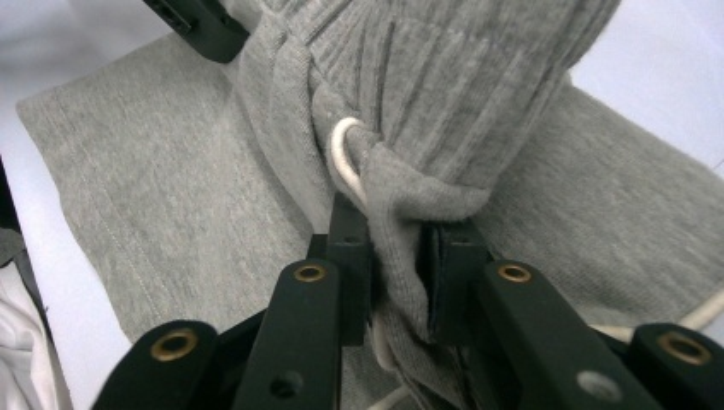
> Is the drawstring at pixel (345, 161) nearer the camera than pixel (202, 81), or is it the reverse?
drawstring at pixel (345, 161)
> Is pixel (60, 221) nearer the camera than pixel (31, 28), or is it the reverse?
pixel (60, 221)
> Is pixel (496, 57) nearer the camera than pixel (132, 108), or is it the reverse?
pixel (496, 57)
> Is pixel (376, 214) nearer the camera than pixel (81, 55), or is it the reverse?
pixel (376, 214)
> How far is it from pixel (376, 214) over to the drawstring at pixel (345, 161), in inches?
0.6
